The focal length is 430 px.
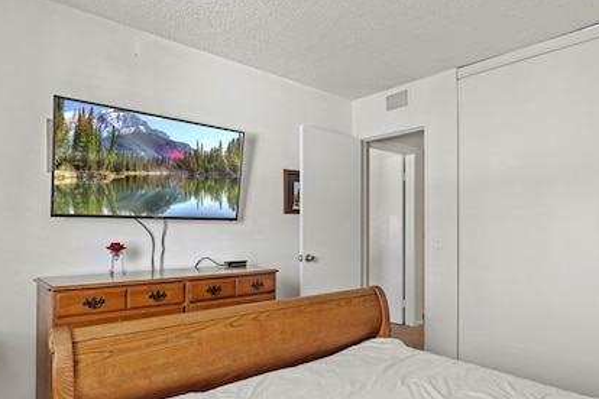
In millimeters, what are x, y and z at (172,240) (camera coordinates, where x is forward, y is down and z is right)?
(3248, 305, -892)

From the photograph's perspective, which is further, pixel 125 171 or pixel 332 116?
pixel 332 116

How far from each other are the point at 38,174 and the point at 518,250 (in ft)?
10.6

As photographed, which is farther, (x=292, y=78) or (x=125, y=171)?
(x=292, y=78)

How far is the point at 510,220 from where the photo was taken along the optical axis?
3.14 meters

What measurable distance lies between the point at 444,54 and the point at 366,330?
88.2 inches

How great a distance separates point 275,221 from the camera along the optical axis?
387 cm

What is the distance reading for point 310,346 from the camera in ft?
6.68

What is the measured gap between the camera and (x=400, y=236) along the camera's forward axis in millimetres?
5332

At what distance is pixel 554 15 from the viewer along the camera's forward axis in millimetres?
2653

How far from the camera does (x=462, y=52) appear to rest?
10.8 ft

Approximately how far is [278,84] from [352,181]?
1.11 m

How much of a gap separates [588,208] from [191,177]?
278 centimetres

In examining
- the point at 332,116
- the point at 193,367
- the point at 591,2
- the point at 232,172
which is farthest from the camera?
the point at 332,116

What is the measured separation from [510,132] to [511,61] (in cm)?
53

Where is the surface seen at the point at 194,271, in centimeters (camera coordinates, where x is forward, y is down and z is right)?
(308, 50, -71)

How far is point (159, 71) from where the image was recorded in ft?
10.8

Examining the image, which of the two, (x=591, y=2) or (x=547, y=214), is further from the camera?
(x=547, y=214)

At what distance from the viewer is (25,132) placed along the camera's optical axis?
9.03ft

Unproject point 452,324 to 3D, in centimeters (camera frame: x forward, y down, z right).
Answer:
(348, 106, 129)

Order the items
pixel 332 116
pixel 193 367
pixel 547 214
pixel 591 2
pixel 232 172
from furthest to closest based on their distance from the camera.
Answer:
pixel 332 116
pixel 232 172
pixel 547 214
pixel 591 2
pixel 193 367

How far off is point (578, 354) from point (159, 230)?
3.01 meters

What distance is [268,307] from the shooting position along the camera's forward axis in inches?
76.6
